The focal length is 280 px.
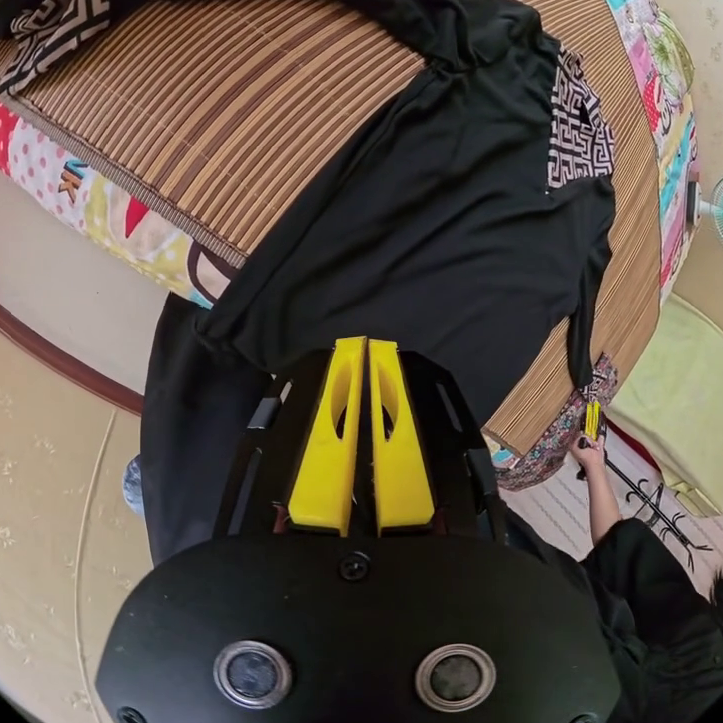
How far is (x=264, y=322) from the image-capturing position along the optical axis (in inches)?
9.89

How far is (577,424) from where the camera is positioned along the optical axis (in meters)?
0.777

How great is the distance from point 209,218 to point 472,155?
0.844 ft

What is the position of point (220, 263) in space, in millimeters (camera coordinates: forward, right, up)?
(226, -127, 86)

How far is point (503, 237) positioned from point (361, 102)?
0.224m

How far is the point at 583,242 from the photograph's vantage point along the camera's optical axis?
366mm

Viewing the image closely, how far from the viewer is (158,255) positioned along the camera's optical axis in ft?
0.675

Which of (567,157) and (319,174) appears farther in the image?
(567,157)

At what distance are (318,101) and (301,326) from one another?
0.675ft

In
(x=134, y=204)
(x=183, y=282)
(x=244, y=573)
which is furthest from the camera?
(x=183, y=282)

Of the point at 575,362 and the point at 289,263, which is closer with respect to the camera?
the point at 289,263

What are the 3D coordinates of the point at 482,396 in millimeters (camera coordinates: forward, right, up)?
(441, 199, -59)

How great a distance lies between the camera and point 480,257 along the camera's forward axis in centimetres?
30.1

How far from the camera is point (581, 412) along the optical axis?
29.73 inches

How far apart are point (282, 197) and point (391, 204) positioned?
0.095 meters

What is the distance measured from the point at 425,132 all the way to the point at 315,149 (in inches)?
4.04

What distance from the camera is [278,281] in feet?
0.755

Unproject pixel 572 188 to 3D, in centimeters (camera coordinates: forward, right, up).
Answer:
(30.4, 32.1, 25.8)

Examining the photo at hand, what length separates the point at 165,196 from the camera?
0.565 ft

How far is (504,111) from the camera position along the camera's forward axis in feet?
0.693

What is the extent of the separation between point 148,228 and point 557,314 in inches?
22.64

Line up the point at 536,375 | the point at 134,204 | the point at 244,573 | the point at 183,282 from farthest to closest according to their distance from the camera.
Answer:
the point at 536,375, the point at 183,282, the point at 134,204, the point at 244,573

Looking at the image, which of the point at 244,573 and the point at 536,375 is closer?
the point at 244,573
